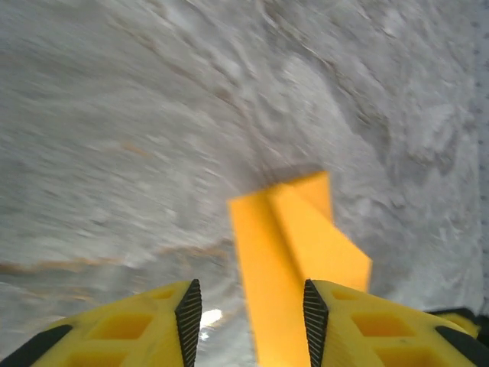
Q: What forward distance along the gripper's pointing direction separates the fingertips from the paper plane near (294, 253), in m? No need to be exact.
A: Close to 0.09 m.
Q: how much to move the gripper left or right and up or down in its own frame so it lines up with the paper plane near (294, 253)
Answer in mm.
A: Shift 28 mm right and 55 mm down.
